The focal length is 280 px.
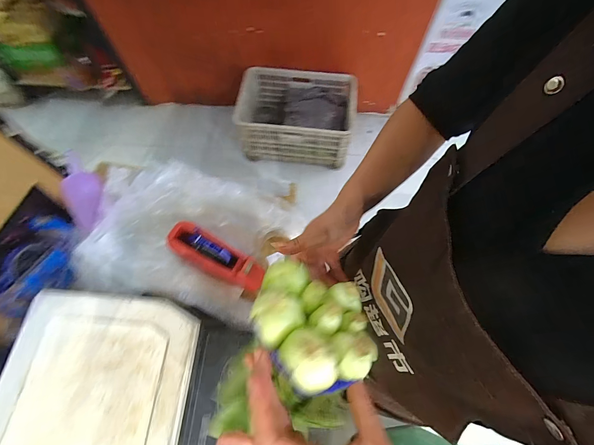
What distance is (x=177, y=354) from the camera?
0.439 m

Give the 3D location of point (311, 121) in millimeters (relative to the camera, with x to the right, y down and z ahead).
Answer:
(86, -586, 1631)

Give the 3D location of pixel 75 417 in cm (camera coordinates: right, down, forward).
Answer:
(-31.5, 27.8, 40.2)

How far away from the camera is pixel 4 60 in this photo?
1699mm

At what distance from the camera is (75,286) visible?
0.569 m

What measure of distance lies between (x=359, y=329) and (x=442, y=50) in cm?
178.6

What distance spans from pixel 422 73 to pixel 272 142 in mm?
952

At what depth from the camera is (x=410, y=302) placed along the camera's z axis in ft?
0.985

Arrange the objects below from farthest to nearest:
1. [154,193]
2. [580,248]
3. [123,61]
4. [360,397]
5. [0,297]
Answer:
[123,61] > [154,193] > [0,297] > [360,397] > [580,248]

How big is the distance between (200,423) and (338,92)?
1.645 metres

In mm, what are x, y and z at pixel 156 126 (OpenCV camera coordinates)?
(-875, -602, 1762)

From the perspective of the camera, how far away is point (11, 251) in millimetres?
541

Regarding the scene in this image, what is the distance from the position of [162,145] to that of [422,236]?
1.872m

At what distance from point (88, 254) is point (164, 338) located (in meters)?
0.321

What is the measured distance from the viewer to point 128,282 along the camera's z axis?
2.018 ft

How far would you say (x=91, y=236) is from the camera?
0.638 m

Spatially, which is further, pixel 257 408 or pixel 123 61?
pixel 123 61

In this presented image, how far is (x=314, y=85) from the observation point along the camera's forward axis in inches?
64.68

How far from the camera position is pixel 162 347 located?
44.1 cm

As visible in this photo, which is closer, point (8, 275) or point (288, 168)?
point (8, 275)

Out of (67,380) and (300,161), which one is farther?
(300,161)

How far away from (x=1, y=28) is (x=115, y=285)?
193.0 centimetres

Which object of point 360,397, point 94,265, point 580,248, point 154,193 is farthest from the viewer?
point 154,193
